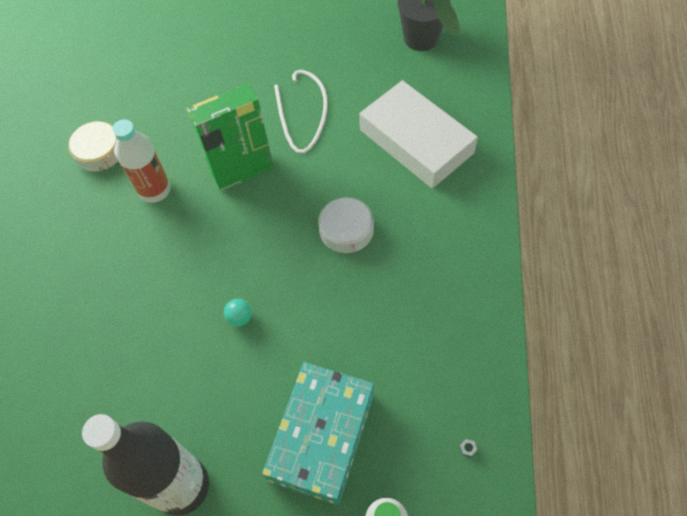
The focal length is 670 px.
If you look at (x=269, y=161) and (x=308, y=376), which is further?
(x=269, y=161)

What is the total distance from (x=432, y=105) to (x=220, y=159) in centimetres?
36.3

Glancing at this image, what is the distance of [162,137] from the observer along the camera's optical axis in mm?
1172

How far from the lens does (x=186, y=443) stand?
92.0cm

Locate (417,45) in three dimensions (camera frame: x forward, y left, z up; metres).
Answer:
(1.223, -0.135, 0.386)

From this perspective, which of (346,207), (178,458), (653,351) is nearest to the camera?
(178,458)

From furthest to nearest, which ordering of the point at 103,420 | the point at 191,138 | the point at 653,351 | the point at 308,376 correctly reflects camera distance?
1. the point at 653,351
2. the point at 191,138
3. the point at 308,376
4. the point at 103,420

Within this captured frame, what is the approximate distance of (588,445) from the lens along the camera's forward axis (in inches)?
58.80

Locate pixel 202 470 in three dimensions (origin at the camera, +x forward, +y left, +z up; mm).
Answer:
(867, 182, -274)

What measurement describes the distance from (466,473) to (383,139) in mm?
540

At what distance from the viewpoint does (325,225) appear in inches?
40.64

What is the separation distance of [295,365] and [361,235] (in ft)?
0.721

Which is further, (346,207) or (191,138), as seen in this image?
(191,138)

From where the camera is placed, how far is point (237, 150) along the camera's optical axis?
104.9 centimetres

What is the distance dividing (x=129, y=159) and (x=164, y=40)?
38.1 cm

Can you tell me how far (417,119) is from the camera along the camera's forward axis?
1.109 metres

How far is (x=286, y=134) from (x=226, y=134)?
6.67 inches

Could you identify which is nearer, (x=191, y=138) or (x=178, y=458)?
(x=178, y=458)

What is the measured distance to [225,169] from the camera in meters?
1.072

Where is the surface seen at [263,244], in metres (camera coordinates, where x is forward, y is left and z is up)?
(1.061, 0.126, 0.021)

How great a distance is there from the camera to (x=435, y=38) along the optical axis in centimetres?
121.6

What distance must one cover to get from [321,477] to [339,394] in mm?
108

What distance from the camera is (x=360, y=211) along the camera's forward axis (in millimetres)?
1041
